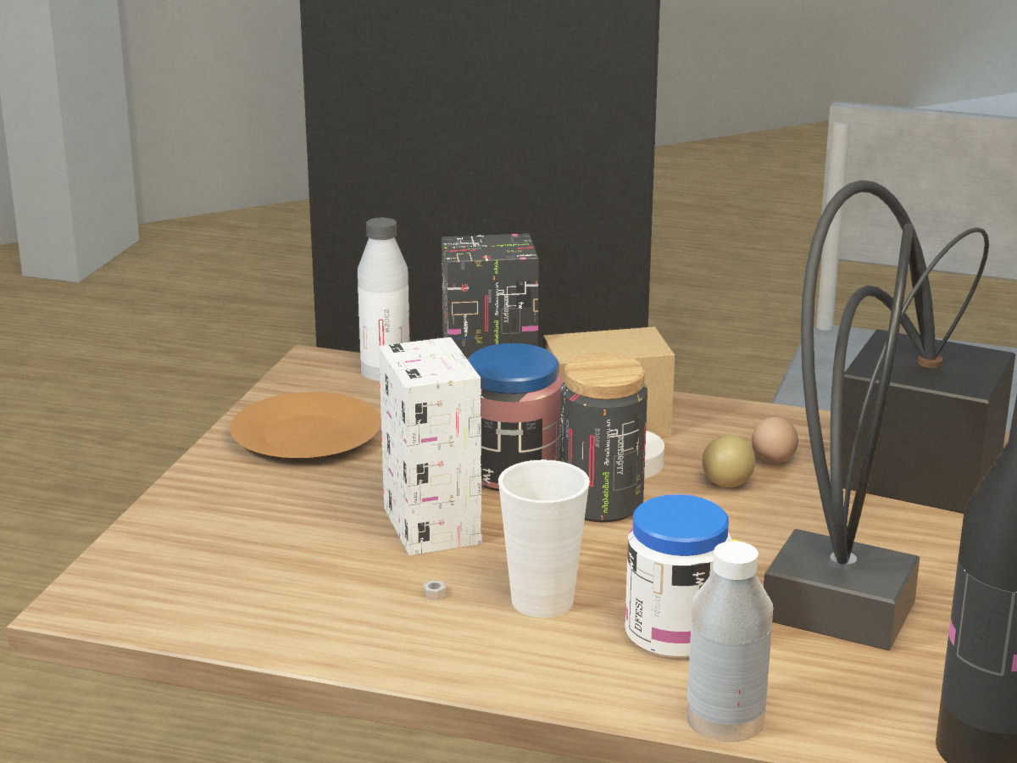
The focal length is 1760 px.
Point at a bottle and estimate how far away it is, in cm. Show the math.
Location: (381, 294)
Opposite edges: (359, 299), (408, 298)
Size in the image = sqrt((408 - 359)^2 + (299 - 298)^2) = 49 px
Physical size ≈ 4.9 cm
Depth = focal length * physical size / size in the image = 1760 * 4.9 / 49 = 176.0 cm
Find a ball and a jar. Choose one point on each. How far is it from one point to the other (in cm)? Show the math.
Ball: pixel (775, 440), depth ≈ 160.5 cm
Jar: pixel (669, 569), depth ≈ 129.9 cm
Gap across the image ≈ 15.0 cm
Depth gap = 160.5 - 129.9 = 30.6 cm
Distance = sqrt(gap across the image^2 + depth gap^2) = sqrt(15.0^2 + 30.6^2) = 34.1 cm
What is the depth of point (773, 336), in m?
4.135
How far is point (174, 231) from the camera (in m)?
4.790
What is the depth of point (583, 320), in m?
3.672
